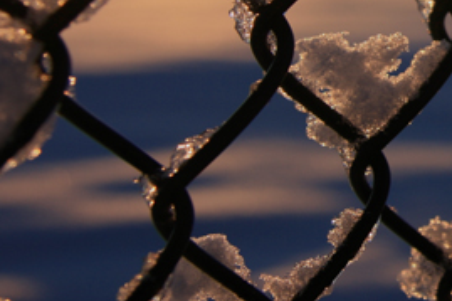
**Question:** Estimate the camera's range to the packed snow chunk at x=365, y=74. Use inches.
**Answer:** 14.4 inches.

